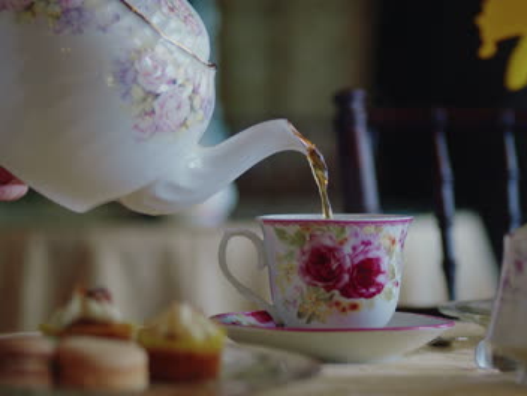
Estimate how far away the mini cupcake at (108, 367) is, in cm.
83.8
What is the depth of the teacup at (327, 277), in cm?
103.2
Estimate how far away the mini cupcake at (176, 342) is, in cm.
87.5
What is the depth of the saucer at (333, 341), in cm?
99.5
